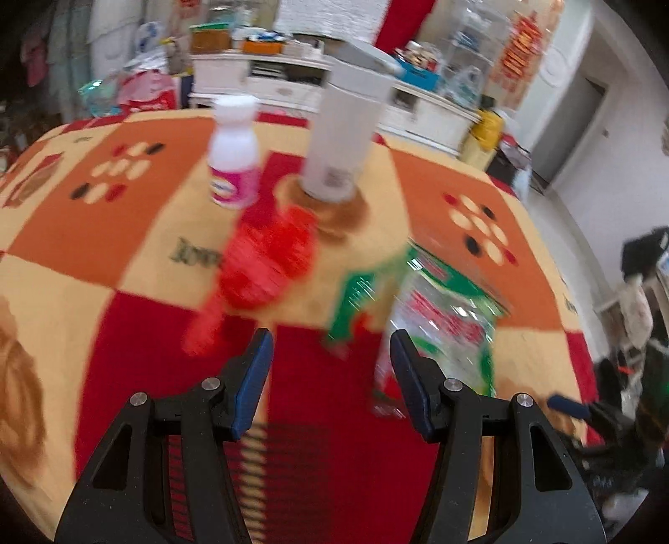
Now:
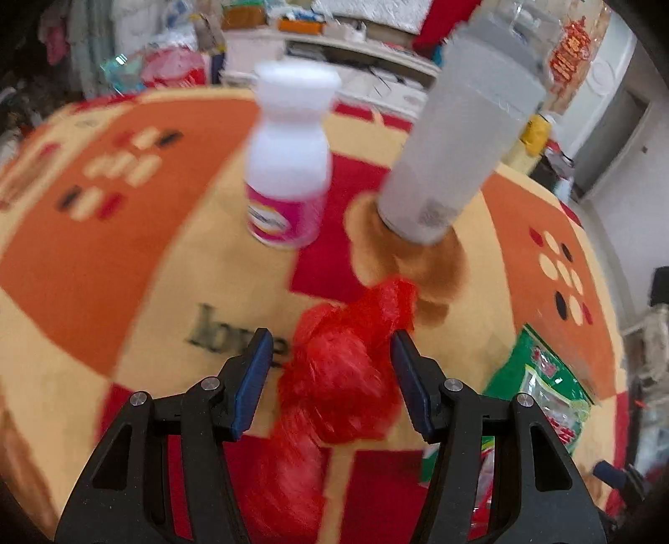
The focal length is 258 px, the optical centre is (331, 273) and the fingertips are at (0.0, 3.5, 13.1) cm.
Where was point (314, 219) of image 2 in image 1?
[250, 185]
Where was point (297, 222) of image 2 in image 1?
[240, 187]
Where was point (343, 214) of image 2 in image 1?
[274, 186]
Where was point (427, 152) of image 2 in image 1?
[319, 137]
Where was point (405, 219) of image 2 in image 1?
[316, 184]
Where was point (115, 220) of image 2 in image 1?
[119, 200]
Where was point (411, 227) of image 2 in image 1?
[320, 189]
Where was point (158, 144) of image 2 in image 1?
[147, 152]
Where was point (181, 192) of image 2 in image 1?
[166, 181]
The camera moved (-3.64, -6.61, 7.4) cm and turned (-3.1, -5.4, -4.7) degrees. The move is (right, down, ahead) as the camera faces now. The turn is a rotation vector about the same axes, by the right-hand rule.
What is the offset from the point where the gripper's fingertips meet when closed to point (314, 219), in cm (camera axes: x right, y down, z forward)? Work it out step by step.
Match in image 1: (250, 185)
Lens distortion: too large to triangulate
Estimated depth ~ 14.6 cm
Right of the camera = (x - centre x) * depth / focal length = (314 - 331) * 14.6 / 258 = -1.0 cm
Down from the camera = (y - centre y) * depth / focal length = (219 - 273) * 14.6 / 258 = -3.1 cm
Offset = (right, down, depth) - fingertips = (-1.0, -3.1, 14.6) - (0.0, 3.5, 13.1) = (-1.0, -6.6, 1.5) cm
Between the fingers? no
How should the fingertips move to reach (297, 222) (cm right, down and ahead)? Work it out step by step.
Match in image 1: (240, 187)
Lens distortion: too large to triangulate
Estimated depth ~ 13.9 cm
Right of the camera = (x - centre x) * depth / focal length = (297 - 331) * 13.9 / 258 = -1.8 cm
Down from the camera = (y - centre y) * depth / focal length = (222 - 273) * 13.9 / 258 = -2.7 cm
Offset = (right, down, depth) - fingertips = (-1.8, -2.7, 13.9) - (0.0, 3.5, 13.1) = (-1.8, -6.2, 0.8) cm
Between the fingers? no
